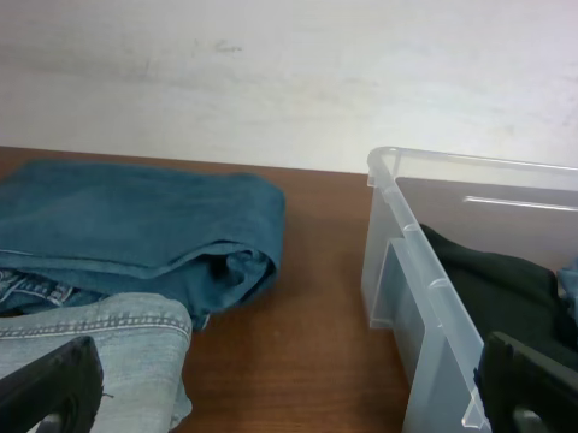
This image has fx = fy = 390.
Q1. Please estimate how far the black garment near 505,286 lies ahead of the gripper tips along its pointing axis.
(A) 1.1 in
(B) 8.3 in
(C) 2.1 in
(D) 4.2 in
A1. (B) 8.3 in

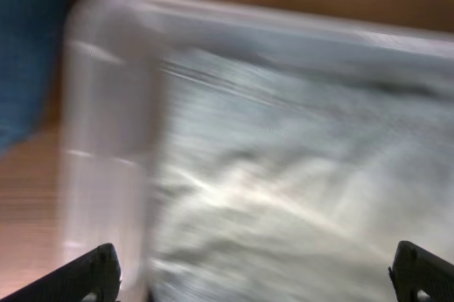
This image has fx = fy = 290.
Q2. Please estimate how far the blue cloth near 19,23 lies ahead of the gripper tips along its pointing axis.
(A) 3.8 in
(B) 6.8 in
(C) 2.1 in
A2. (B) 6.8 in

